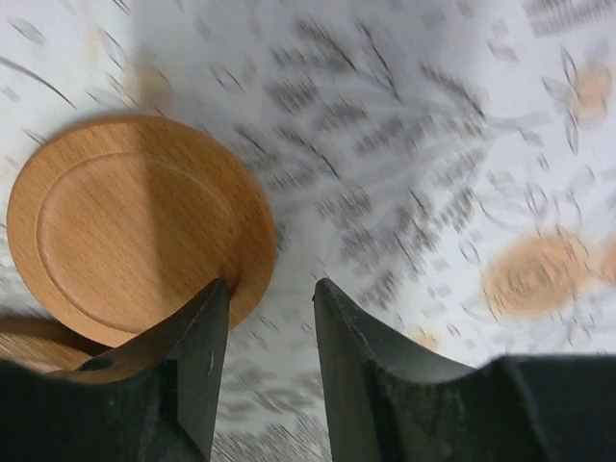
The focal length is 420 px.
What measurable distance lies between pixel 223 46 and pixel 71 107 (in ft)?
0.165

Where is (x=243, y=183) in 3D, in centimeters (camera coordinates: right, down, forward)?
(-2.1, -1.5, 13.3)

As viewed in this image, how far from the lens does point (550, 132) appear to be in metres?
0.144

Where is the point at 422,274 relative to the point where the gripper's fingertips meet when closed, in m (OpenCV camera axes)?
(0.057, -0.003, 0.015)

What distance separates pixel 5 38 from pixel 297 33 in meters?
0.084

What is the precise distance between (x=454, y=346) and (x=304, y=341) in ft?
0.211

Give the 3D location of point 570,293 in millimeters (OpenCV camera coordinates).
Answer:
(105, 25, 175)

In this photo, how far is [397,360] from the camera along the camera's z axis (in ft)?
0.249

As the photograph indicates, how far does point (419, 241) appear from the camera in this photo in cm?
15.6

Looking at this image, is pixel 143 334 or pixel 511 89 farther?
pixel 511 89

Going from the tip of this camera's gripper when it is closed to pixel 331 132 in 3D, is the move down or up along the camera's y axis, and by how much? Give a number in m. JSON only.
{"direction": "up", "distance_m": 0.052}

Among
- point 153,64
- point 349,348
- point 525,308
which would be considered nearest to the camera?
point 349,348

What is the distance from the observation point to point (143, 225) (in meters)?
0.136

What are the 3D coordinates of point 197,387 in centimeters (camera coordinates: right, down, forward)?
(-2.4, 3.4, 8.8)

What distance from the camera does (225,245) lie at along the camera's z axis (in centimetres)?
14.3

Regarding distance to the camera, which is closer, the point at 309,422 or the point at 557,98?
the point at 557,98

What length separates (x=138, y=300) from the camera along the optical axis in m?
0.149

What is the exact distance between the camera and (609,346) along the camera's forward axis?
0.626ft

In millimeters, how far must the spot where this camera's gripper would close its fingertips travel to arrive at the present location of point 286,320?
24

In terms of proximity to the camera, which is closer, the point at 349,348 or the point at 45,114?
the point at 349,348

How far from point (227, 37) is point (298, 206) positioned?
0.058 metres

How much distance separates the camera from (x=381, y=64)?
5.02 inches

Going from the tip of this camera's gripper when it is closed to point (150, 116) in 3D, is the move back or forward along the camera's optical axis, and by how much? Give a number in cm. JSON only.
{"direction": "back", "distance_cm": 2.4}

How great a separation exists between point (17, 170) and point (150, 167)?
45 millimetres

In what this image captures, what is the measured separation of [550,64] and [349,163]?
0.067 m

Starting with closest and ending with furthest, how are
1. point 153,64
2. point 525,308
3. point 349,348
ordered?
point 349,348, point 153,64, point 525,308

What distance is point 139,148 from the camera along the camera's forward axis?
0.409 feet
